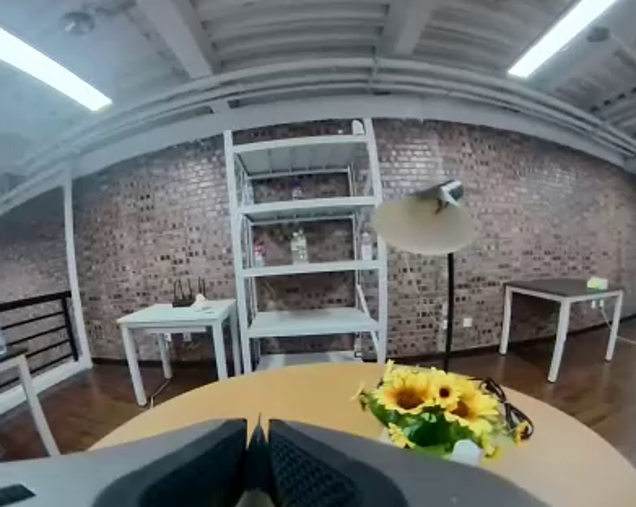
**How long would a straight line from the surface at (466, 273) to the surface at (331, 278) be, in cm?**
~139.8 cm.

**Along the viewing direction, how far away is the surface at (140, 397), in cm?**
~139.2 cm.

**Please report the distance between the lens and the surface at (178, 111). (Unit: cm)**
~196.6 cm.

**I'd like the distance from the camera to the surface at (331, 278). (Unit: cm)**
~231.1 cm.

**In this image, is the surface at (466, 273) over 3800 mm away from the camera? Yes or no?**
No.

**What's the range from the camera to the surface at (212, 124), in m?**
~2.258 m.

